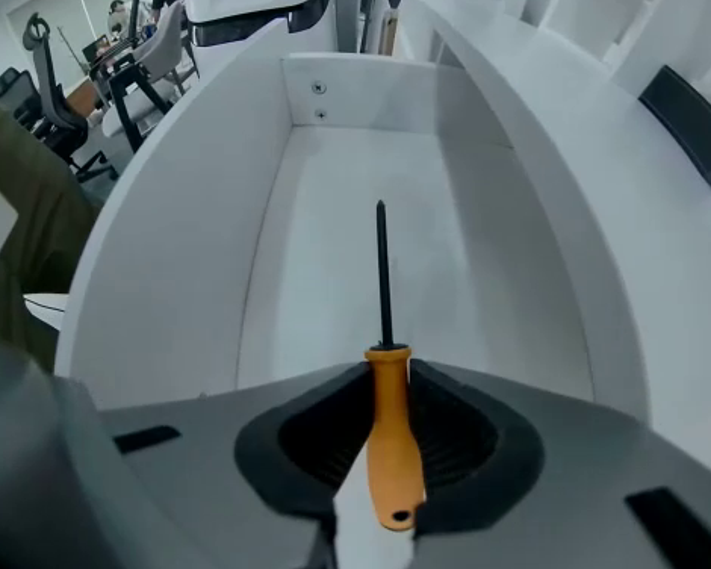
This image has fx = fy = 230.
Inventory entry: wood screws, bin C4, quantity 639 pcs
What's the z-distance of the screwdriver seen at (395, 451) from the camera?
about 11.1 cm
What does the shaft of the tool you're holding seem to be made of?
It seems to be made of dark metal.
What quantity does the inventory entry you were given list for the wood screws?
639 pcs
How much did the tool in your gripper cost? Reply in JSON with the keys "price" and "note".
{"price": null, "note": "The price can't be told from the photo."}
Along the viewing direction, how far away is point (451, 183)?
about 19.7 cm
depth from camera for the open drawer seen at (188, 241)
about 10.1 cm
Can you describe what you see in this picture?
A gripper holds a screwdriver with an orange handle over an empty white open drawer, with office chairs and other furniture in the background.
